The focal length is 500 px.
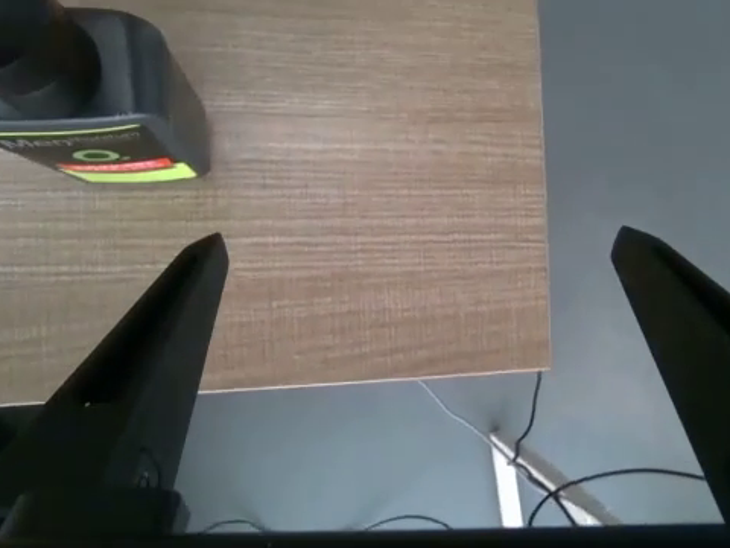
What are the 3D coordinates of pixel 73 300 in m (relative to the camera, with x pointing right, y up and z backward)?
(-0.153, -0.014, -0.266)

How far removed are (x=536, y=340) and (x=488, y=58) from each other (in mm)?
165

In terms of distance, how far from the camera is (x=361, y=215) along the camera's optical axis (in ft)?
0.922

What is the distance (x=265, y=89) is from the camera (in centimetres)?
27.1

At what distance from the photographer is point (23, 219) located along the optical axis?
263mm

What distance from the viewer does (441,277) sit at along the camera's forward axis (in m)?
0.284

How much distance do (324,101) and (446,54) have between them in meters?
0.074

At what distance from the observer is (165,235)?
0.882ft

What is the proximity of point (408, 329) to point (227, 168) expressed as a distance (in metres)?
0.133

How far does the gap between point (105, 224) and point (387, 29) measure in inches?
7.34

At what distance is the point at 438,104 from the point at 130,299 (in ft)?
0.656

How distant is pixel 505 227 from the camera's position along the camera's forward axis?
28.8 centimetres

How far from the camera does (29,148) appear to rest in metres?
0.176

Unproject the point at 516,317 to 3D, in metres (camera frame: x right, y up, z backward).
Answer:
(0.089, -0.025, -0.288)

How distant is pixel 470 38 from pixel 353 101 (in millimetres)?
77

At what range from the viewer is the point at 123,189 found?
26.7cm

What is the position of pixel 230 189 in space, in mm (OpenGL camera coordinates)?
(-72, 46, -271)

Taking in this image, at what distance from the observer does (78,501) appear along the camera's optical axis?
0.063m
